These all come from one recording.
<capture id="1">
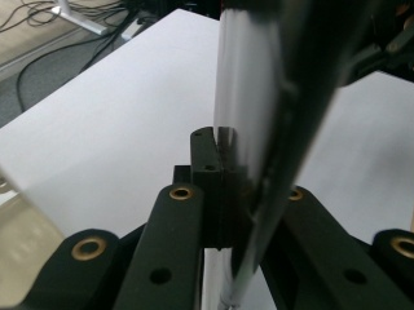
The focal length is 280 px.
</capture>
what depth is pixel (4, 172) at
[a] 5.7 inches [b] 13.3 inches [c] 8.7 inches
[b]
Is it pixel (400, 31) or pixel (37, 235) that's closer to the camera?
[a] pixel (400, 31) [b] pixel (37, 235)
[a]
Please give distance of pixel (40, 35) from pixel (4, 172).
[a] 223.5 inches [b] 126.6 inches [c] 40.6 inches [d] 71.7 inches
[d]
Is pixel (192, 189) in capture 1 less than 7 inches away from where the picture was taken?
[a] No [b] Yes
[b]
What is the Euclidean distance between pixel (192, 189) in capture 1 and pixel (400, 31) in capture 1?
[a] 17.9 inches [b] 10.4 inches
[b]
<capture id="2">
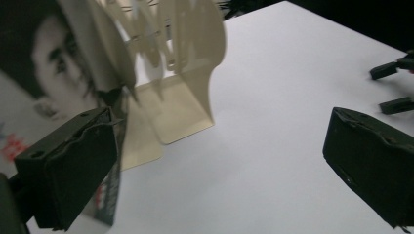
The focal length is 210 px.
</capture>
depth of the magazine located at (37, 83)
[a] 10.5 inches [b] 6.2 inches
[b]
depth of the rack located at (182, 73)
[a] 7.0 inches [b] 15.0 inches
[b]
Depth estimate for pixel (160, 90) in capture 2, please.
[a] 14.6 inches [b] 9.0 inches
[a]
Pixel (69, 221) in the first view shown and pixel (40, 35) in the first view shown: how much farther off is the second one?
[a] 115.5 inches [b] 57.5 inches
[b]
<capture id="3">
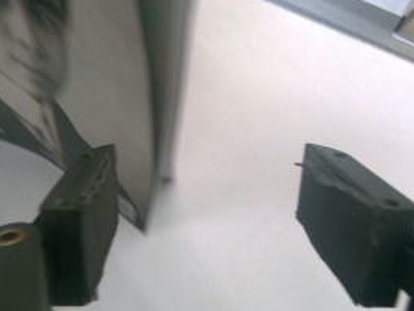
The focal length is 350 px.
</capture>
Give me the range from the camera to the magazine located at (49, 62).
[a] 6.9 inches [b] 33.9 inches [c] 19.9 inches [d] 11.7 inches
[a]
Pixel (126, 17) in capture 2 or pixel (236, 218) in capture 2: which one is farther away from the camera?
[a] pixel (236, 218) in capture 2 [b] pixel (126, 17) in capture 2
[b]
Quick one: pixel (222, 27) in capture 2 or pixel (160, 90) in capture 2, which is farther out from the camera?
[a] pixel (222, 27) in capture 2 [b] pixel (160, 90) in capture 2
[b]
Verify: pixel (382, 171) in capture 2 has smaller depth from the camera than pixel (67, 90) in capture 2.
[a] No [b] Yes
[b]
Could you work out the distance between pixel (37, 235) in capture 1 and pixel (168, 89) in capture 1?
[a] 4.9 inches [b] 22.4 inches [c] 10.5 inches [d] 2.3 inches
[c]
